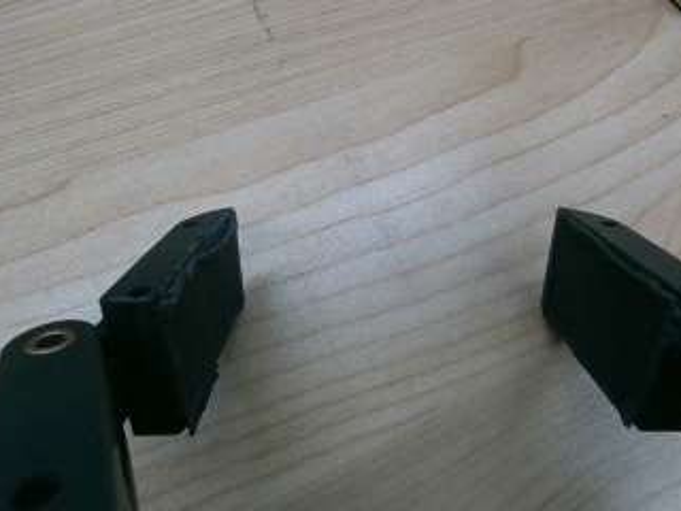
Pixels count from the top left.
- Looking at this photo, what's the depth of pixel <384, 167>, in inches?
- The camera is separated from pixel <384, 167> by 4.7 inches.
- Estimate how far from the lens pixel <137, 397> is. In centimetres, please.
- From the lens, pixel <137, 397> is about 7.0 centimetres away.
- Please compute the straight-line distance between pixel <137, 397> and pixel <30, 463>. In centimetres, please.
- The distance of pixel <137, 397> from pixel <30, 463> is about 2.2 centimetres.
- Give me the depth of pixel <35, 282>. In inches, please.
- The distance between the lens and pixel <35, 282> is 4.3 inches.
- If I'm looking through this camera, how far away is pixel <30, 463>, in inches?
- Looking through the camera, pixel <30, 463> is about 1.9 inches away.
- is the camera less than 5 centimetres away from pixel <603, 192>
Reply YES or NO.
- NO
